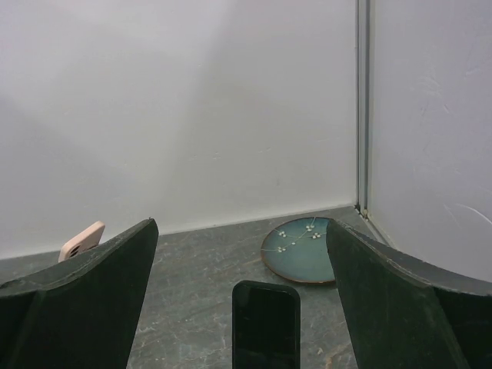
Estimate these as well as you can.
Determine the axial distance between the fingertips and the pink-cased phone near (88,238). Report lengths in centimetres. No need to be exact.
About 16 cm

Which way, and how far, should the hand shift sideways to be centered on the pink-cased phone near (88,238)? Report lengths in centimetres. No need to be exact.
Left by 24 cm

